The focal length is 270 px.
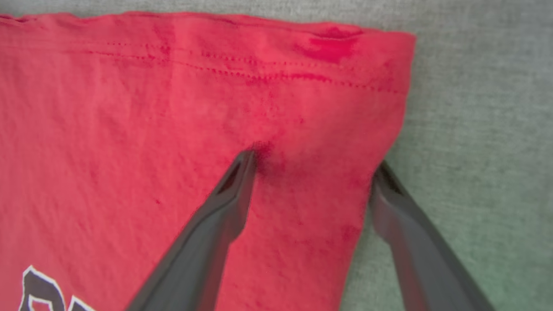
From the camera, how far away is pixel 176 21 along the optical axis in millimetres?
120

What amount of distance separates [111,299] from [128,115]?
0.103 m

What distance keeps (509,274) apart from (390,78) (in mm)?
78

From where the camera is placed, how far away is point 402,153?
0.303ft

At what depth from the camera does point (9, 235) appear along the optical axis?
19.4 cm

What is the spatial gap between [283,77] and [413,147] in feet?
0.181

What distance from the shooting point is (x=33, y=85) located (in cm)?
16.3

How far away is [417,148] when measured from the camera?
9.0cm

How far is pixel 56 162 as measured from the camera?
162 millimetres

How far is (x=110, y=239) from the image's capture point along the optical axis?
0.152m

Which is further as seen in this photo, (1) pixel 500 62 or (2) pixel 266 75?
(2) pixel 266 75

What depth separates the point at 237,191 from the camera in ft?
0.284

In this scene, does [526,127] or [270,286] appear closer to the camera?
[526,127]

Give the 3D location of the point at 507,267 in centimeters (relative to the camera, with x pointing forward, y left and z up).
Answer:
(8.3, -7.8, -3.8)

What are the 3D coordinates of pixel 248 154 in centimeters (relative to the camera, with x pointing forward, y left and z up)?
(10.3, 1.0, 0.1)

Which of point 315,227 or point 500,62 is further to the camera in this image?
point 315,227

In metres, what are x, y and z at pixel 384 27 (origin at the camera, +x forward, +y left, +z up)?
(0.090, -0.038, 0.046)

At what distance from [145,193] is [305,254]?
3.27 inches

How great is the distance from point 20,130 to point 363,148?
20.3cm

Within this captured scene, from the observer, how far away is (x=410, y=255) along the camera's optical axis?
66mm

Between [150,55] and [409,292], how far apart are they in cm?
13.8
